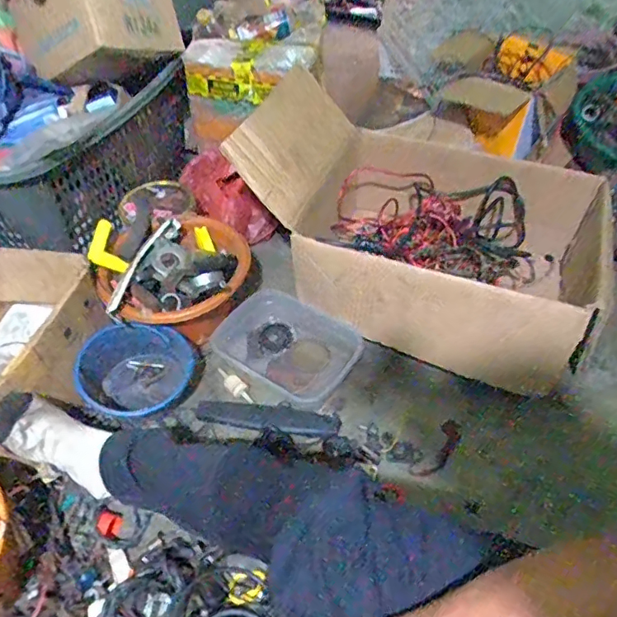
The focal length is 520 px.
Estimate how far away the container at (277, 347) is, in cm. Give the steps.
Edges: (232, 311), (344, 378)
True span across the view: about 24.4 cm
Span in pixels = sqrt((344 - 232)^2 + (378 - 311)^2) = 131 px
Depth = focal length * true span / span in pixels = 520 * 24.4 / 131 = 96.9 cm
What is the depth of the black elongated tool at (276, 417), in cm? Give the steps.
Edges: (196, 409), (339, 427)
True span across the view: about 24.5 cm
Span in pixels = sqrt((339 - 196)^2 + (427 - 409)^2) = 144 px
Depth = focal length * true span / span in pixels = 520 * 24.5 / 144 = 88.5 cm
